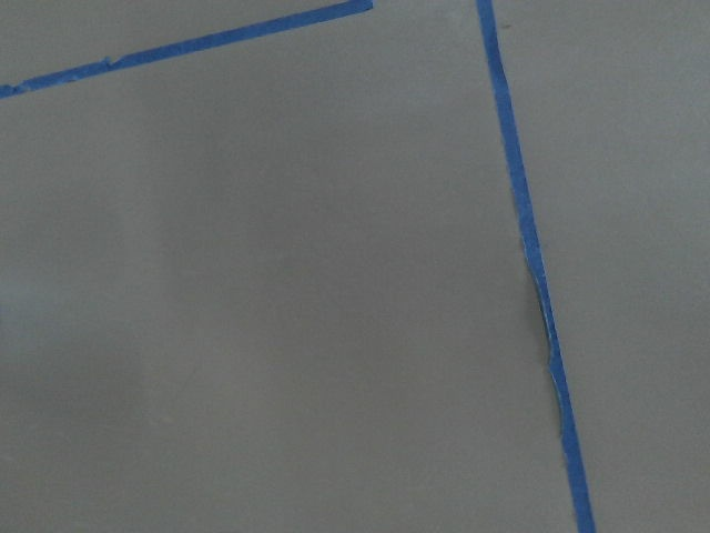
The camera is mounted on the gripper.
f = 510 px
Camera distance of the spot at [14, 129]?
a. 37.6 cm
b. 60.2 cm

a.

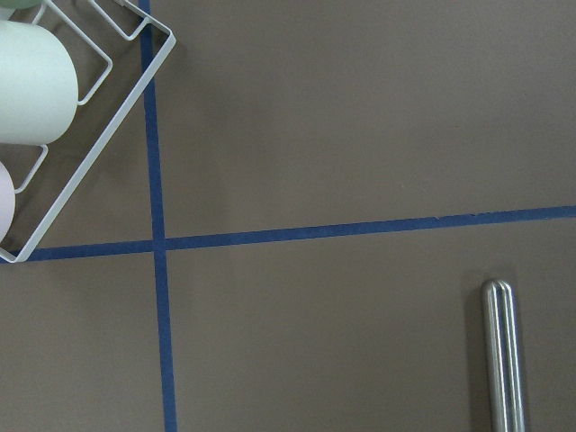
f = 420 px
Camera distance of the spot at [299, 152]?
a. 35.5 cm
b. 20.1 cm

a.

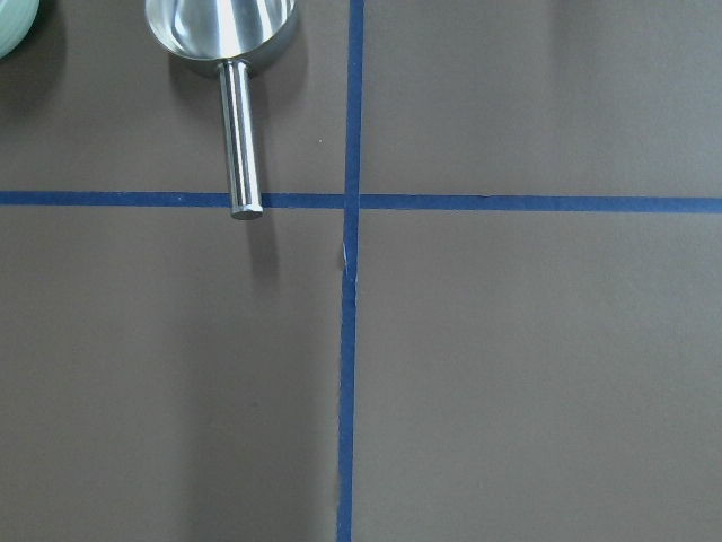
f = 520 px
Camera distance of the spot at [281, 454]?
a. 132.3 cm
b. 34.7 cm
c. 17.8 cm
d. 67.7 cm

b.

